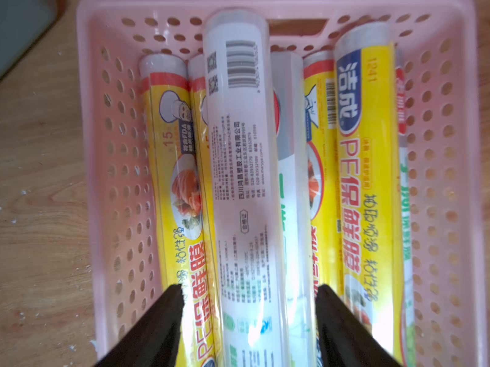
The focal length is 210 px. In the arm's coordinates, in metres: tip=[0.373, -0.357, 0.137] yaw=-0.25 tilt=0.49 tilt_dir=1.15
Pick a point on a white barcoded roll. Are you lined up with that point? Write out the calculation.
White barcoded roll: pixel (242, 159)
Spot straight below the gripper: (241, 266)
Offset right in the picture ≈ 0.001 m
Offset up in the picture ≈ 0.061 m
Picture right, in the arm's axes = (cos(yaw), sin(yaw)) = (cos(-0.25), sin(-0.25)) = (0.969, -0.247)
Picture up, in the arm's axes = (-sin(yaw), cos(yaw)) = (0.247, 0.969)
Move = offset right · picture right + offset up · picture up = 0.001 · (0.969, -0.247) + 0.061 · (0.247, 0.969) = (0.016, 0.059) m
Target = tip + move = (0.373, -0.357) + (0.016, 0.059) = (0.389, -0.298) m
Distance to move = √(0.016² + 0.059²) = 0.061 m
Lined up (within 0.02 m)? 0.061 ≥ 0.02, so no
